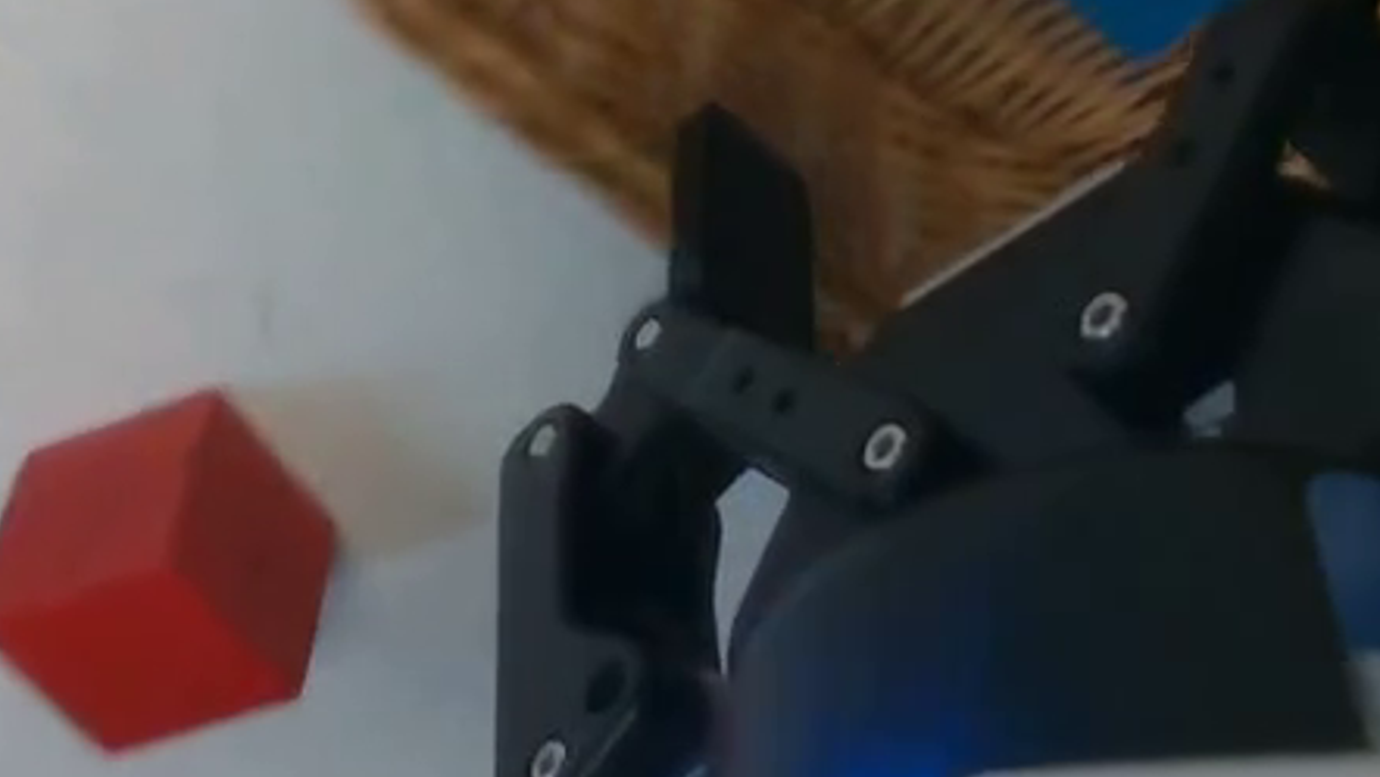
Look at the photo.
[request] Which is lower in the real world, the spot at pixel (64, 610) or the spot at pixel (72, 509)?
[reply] The spot at pixel (72, 509)
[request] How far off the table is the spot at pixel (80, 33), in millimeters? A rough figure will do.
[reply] About 0 mm
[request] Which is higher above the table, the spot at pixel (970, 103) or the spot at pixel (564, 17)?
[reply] The spot at pixel (564, 17)
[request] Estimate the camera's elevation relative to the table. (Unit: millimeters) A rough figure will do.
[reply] About 296 mm
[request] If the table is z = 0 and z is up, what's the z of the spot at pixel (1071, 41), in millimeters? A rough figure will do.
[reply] About 15 mm
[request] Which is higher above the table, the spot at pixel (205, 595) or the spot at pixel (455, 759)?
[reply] The spot at pixel (205, 595)
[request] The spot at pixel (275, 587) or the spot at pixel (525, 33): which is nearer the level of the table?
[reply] The spot at pixel (275, 587)
